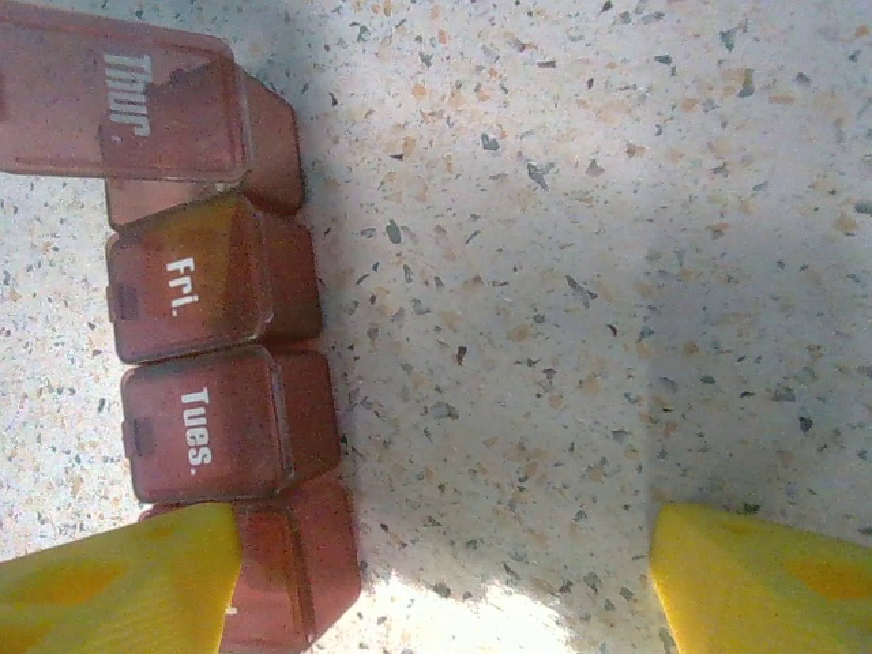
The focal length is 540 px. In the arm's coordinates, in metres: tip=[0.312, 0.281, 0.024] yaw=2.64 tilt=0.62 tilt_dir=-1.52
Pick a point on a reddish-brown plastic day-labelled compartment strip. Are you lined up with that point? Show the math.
Reddish-brown plastic day-labelled compartment strip: pixel (218, 341)
Going straight down, the gripper lands at: (470, 510)
Error right in the picture ≈ -0.042 m
Error up in the picture ≈ 0.034 m
Picture right, in the arm's axes = (cos(yaw), sin(yaw)) = (cos(2.64), sin(2.64)) = (-0.877, 0.481)
Picture up, in the arm's axes = (-sin(yaw), cos(yaw)) = (-0.481, -0.877)
Move = error right · picture right + error up · picture up = -0.042 · (-0.877, 0.481) + 0.034 · (-0.481, -0.877) = (0.020, -0.050) m
Target = tip + move = (0.312, 0.281) + (0.020, -0.050) = (0.332, 0.231) m
Length of the move = √(0.020² + (-0.050)²) = 0.054 m
Lined up (within 0.02 m)? 0.054 ≥ 0.02, so no
